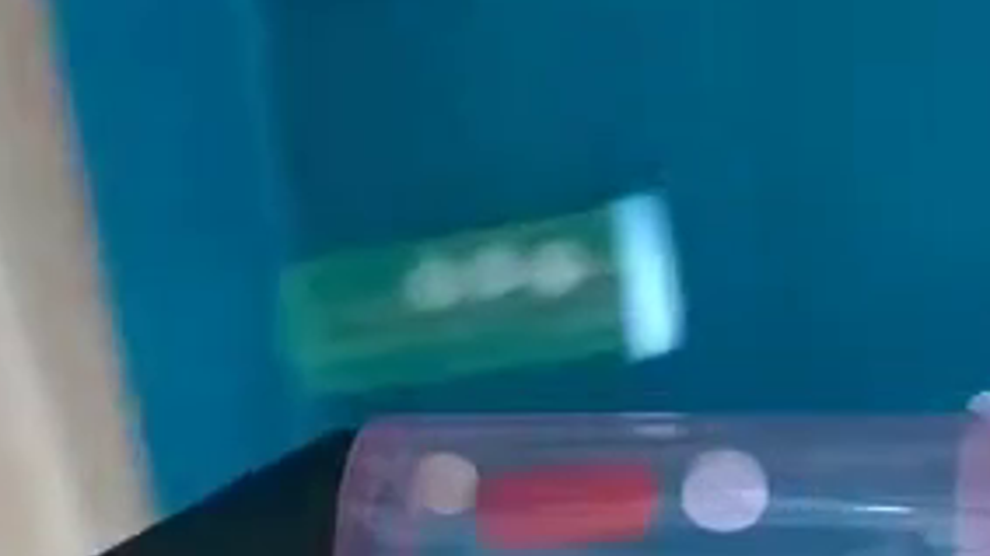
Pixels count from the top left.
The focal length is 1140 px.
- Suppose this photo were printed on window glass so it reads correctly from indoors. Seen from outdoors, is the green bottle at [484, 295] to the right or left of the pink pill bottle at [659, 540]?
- right
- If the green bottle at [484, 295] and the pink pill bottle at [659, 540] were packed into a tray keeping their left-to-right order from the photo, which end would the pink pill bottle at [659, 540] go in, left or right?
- right
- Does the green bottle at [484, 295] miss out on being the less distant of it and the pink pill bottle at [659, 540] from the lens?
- yes
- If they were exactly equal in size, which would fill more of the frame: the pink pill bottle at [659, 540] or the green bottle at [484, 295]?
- the pink pill bottle
